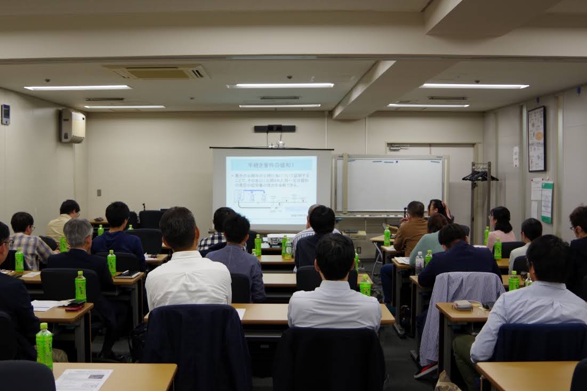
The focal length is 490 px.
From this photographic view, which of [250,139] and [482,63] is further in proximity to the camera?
[250,139]

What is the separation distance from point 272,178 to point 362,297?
623cm

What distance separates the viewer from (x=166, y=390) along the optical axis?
1990mm

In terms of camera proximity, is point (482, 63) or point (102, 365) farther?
point (482, 63)

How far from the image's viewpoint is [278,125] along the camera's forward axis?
997 cm

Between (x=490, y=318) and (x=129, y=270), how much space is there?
10.3 ft

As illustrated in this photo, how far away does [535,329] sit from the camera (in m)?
2.36

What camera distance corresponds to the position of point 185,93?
7.68 meters

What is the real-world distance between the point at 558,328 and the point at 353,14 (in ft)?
9.30

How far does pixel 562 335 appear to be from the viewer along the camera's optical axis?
2.37 meters

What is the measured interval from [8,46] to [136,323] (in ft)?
8.90

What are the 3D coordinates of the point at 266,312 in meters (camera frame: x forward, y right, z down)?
(3.10, -0.17, 0.73)

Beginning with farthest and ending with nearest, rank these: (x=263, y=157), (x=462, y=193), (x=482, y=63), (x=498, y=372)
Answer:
(x=462, y=193), (x=263, y=157), (x=482, y=63), (x=498, y=372)

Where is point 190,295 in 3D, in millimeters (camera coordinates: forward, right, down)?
(2562, -537, 520)

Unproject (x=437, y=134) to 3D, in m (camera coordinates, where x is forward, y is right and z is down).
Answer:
(10.16, 2.92, -1.24)

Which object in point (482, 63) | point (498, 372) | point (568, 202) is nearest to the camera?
point (498, 372)

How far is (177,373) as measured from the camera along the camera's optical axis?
230 centimetres

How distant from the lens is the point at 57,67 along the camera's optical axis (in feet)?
19.1

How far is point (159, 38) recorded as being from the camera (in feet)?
13.3

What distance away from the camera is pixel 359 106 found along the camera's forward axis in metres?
8.08

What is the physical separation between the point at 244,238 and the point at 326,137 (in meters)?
6.60

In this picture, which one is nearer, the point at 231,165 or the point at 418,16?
the point at 418,16

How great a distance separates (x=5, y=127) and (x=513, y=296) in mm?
7168
